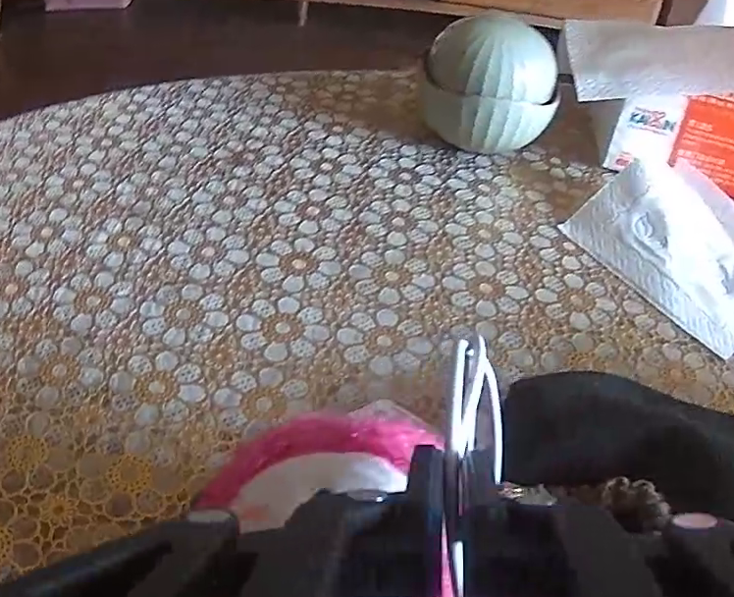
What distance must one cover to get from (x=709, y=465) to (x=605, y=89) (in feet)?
0.88

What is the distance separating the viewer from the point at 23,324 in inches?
12.79

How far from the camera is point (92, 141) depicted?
1.439 feet

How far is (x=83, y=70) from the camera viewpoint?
4.720ft

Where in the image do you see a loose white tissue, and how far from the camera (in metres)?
[690,258], 0.380 metres

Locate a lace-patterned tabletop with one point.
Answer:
(101, 253)

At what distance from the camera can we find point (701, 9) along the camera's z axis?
1.46 m

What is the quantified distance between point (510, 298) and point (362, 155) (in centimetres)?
14.2

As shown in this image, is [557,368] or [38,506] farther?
[557,368]

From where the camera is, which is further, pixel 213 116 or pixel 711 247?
pixel 213 116

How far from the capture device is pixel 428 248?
1.269ft

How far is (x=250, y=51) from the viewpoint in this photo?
4.951 feet

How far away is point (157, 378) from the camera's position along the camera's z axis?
1.019ft

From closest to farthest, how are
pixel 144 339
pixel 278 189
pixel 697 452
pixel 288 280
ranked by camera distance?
pixel 697 452 → pixel 144 339 → pixel 288 280 → pixel 278 189

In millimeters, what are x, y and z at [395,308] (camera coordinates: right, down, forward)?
(14, 5, 353)

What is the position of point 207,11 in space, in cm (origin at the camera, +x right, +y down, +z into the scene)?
(-39.9, -68.6, 164.5)

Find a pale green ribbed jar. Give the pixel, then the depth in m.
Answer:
(491, 96), 0.414 m

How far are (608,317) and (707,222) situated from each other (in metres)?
0.10

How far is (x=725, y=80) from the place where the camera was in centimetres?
40.6

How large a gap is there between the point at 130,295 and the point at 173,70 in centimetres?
122.8
